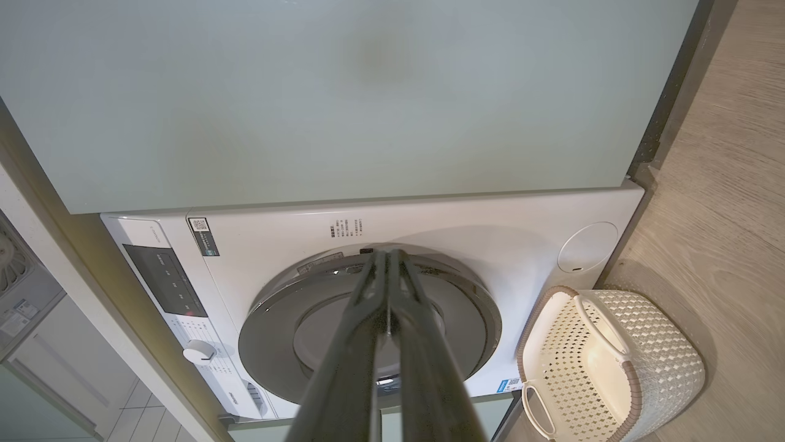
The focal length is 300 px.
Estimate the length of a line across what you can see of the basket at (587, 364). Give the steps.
Physical size ≈ 31.1 cm
Endpoints: (518, 364), (702, 364)
Size in the image = 702 − 518 = 184 px
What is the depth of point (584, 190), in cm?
44.4
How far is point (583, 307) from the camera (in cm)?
43.7
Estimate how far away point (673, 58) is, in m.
0.34
